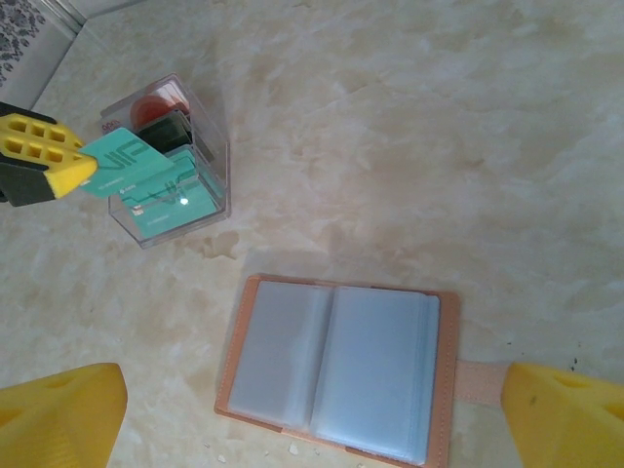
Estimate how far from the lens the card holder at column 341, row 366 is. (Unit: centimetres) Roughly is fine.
25 cm
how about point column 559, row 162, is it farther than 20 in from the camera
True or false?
false
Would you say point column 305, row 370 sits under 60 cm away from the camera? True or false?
true
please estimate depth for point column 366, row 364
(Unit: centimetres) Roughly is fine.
24 cm
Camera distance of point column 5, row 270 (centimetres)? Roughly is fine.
47 cm
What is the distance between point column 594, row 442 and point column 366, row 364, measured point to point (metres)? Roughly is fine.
0.18 m
